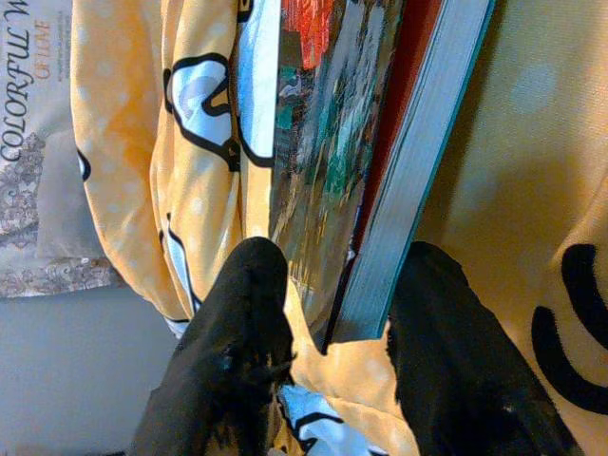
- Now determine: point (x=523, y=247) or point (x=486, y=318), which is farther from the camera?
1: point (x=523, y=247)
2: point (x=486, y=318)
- 1
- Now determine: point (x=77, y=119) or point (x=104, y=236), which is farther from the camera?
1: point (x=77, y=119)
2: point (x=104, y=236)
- 2
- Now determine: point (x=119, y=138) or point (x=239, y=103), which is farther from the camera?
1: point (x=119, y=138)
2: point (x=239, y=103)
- 1
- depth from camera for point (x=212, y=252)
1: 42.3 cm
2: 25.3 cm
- 2
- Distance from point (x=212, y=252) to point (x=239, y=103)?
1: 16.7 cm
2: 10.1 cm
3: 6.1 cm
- 2
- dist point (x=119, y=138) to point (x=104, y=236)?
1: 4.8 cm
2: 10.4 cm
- 2
